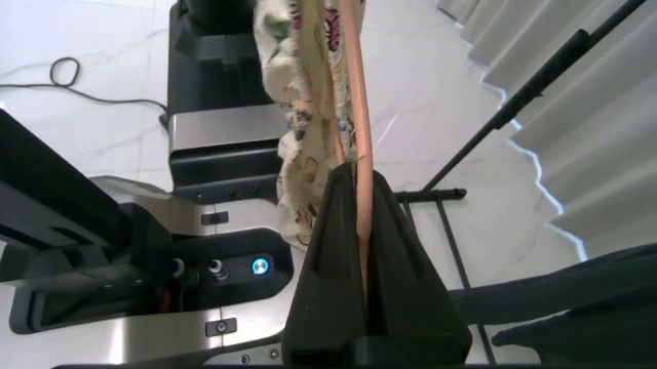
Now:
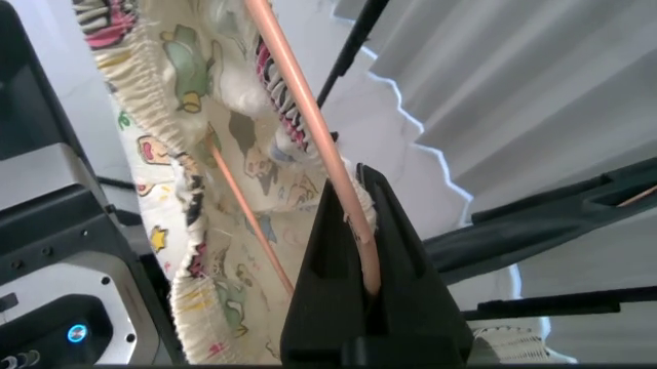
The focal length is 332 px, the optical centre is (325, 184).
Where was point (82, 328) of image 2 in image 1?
[265, 263]
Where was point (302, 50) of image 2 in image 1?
[444, 106]
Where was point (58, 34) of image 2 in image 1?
hidden
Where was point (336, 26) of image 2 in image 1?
[482, 91]
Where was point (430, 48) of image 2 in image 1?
[591, 126]
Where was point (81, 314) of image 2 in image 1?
[269, 250]
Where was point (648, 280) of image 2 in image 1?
out of view
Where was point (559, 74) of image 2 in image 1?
out of view
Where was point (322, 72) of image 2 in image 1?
[461, 130]
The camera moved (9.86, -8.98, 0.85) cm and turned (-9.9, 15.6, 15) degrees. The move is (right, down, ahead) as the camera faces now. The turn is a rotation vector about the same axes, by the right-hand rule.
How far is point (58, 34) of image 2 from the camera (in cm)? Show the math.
Same point in image 1: hidden, so can't triangulate
Depth: about 112.4 cm
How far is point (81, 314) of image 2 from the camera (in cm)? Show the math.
Same point in image 1: (269, 250)
Lens distortion: small
Corrected for the turn = (269, 250) rotated by (9.9, -15.6, -15) degrees = (186, 220)
Disparity in x = 186 - 81 = 105 px
Pixels from centre = 186 - 325 = -139 px
Depth = (focal length * move right - pixels from centre * move ahead) / disparity = (332 * 9.86 - (-139) * 0.85) / 105 = (3273.52 - (-118.15)) / 105 = 3391.67 / 105 = 32.3 cm
